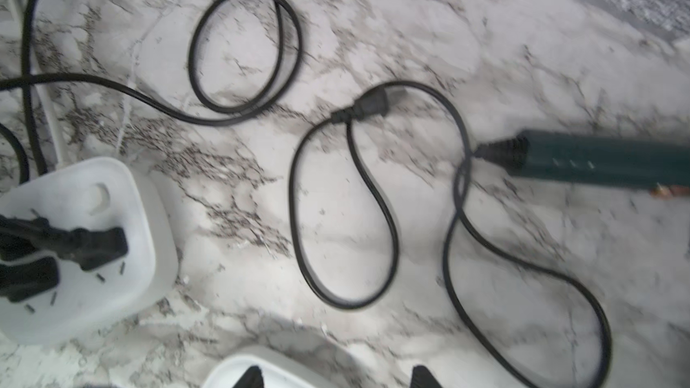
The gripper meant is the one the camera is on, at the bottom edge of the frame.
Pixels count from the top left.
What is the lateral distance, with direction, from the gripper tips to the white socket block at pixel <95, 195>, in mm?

156mm left to line up with the white socket block at pixel <95, 195>.

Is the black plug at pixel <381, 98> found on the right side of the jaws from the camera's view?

Yep.

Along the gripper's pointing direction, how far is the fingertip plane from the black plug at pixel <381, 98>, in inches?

Looks like 6.9in.

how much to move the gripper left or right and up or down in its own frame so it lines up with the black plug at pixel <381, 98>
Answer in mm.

In the end effector's frame, pointing the fingers straight at the black plug at pixel <381, 98> calls for a shift of 31mm right and 78mm up.

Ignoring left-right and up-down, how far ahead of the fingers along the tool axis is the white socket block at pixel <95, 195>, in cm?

About 10.0cm, forward only.

